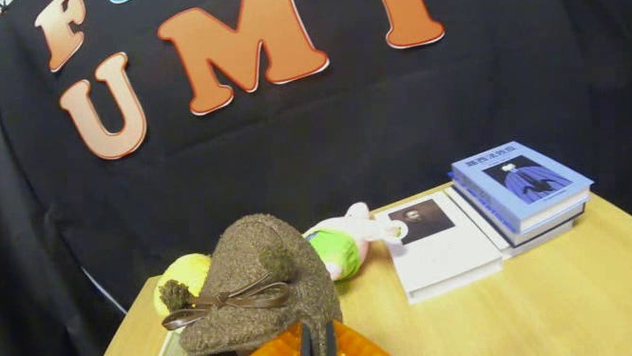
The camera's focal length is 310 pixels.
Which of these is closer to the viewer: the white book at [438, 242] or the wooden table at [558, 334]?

Should be the wooden table.

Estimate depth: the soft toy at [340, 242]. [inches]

Roughly 19.5in.

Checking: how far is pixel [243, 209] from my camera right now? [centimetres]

Depth: 83.4cm.

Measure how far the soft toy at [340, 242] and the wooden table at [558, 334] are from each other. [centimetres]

The distance is about 37.8cm.

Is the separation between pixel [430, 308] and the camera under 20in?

Yep

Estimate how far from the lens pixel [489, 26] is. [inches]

Maybe 25.5in.

